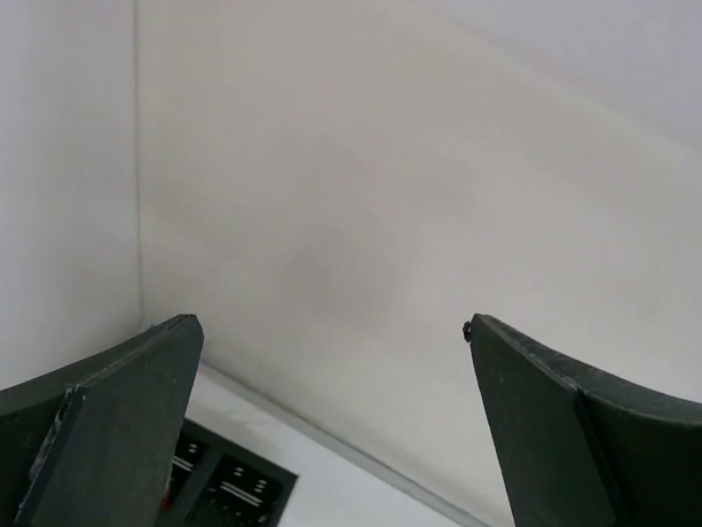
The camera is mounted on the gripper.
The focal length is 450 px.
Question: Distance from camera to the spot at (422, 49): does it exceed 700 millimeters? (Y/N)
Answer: N.

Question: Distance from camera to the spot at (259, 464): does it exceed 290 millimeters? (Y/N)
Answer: Y.

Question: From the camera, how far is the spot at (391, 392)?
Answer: 596 millimeters.

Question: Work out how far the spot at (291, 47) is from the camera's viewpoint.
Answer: 399 millimeters.

